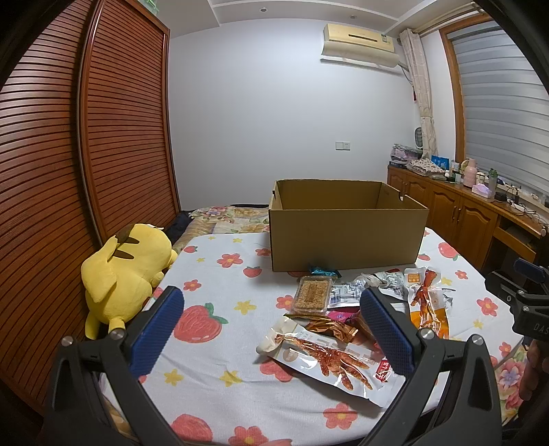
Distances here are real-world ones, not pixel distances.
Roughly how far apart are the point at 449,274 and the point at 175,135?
7.976ft

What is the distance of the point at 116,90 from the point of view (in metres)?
0.551

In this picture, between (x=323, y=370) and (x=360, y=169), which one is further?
(x=360, y=169)

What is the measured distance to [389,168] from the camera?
208.7 centimetres

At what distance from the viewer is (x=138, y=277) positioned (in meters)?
0.544

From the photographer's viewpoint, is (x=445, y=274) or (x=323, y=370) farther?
(x=445, y=274)

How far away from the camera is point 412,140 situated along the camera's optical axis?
1979 mm

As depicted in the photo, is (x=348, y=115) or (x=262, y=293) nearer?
(x=262, y=293)

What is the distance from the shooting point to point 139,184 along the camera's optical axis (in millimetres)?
839

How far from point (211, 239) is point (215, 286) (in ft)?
0.625

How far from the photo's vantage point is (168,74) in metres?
1.655

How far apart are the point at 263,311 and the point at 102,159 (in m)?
0.773

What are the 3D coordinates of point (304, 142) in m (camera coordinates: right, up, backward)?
(0.322, 0.884, -2.041)

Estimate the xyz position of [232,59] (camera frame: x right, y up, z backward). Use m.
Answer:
(-0.421, 1.750, -1.642)

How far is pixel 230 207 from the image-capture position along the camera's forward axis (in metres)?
1.492

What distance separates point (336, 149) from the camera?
206.6 centimetres

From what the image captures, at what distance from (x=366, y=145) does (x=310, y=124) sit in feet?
2.214

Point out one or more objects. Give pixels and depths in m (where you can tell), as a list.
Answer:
- clear chicken-feet packet (326, 360)
- sesame-bar tray (313, 290): 0.304 m
- yellow Pikachu plush (127, 268): 0.537 m
